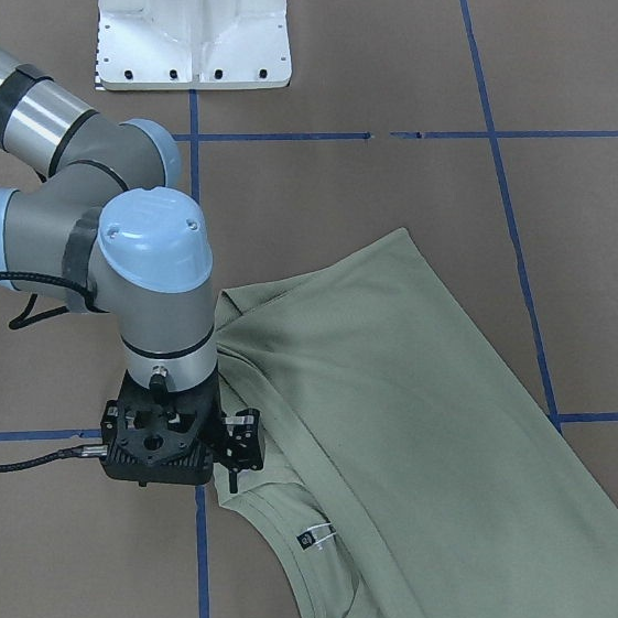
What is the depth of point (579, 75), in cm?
107.2
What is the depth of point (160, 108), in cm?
101.6
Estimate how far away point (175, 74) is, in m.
1.023
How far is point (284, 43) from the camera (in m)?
1.064
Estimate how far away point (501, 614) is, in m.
0.757
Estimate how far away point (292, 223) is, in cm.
95.1
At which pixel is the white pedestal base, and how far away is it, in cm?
(180, 7), 98.4 cm
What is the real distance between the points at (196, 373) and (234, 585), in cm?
28.1
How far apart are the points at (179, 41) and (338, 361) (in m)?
0.498
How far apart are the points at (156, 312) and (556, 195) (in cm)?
66.6
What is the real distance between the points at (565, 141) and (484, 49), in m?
0.184
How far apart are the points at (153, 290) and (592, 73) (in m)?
0.846
